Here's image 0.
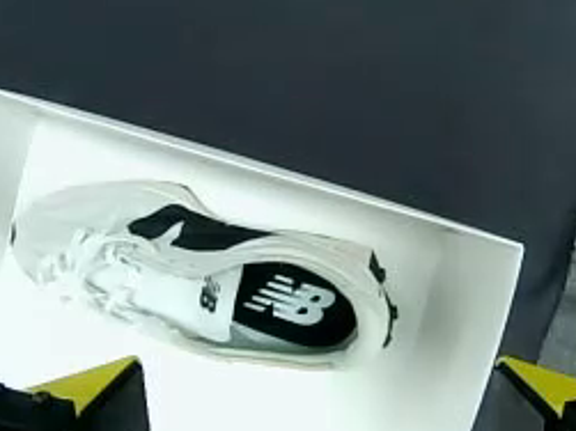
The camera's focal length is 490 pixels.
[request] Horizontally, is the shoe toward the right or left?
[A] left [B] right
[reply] A
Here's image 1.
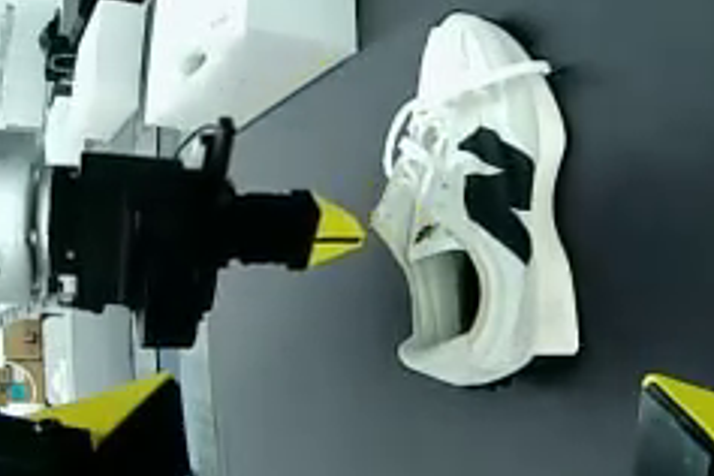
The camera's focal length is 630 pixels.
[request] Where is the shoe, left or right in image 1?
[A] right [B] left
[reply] A
